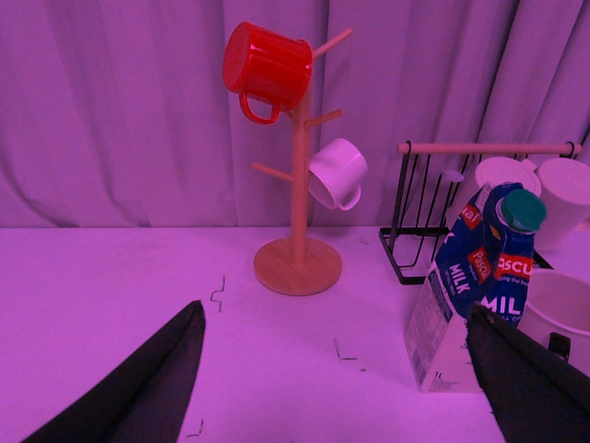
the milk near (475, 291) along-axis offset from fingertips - 6.2 inches
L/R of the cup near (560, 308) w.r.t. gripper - right
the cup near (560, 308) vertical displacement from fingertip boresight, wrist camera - down: 8.3 inches
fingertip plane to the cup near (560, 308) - 8.9 inches
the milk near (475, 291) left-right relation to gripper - right
